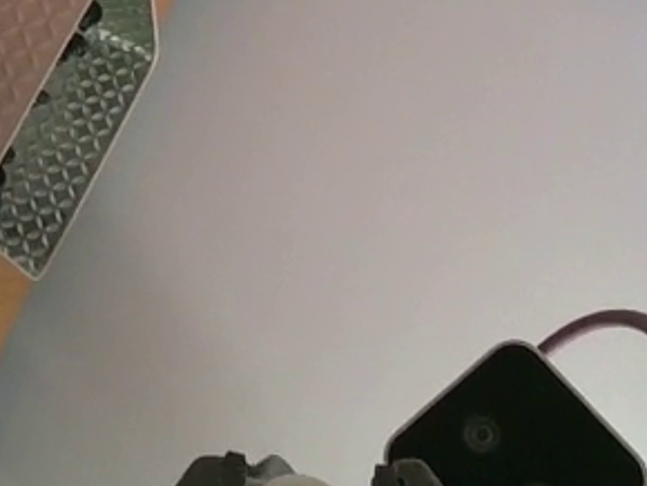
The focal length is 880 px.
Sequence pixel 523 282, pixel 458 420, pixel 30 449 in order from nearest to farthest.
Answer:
pixel 458 420, pixel 30 449, pixel 523 282

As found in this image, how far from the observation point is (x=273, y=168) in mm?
805

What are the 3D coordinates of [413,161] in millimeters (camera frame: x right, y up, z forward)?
(84, 77, 818)

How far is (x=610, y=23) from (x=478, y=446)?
2.441 feet

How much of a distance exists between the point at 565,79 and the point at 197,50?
352 mm

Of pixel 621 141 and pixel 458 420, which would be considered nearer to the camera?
pixel 458 420

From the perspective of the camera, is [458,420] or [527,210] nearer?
[458,420]

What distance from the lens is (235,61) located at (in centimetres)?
81.0

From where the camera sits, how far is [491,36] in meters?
0.835

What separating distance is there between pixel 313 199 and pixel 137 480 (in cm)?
29.5

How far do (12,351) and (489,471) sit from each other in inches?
25.98

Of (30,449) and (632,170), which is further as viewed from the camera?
(632,170)

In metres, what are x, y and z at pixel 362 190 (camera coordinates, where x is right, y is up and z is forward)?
(0.036, 0.049, 0.811)

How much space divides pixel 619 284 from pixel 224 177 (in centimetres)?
38.0

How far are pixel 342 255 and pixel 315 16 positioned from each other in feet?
0.749

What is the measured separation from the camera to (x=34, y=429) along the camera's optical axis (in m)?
0.767

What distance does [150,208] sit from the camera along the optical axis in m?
0.791

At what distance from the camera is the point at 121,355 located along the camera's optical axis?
778 millimetres

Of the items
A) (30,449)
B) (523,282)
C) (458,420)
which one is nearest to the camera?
(458,420)

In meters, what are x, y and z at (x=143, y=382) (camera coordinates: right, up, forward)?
(-0.160, -0.123, 0.778)

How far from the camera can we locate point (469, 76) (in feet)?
2.722

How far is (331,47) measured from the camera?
820mm

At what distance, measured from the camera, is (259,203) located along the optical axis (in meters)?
0.801
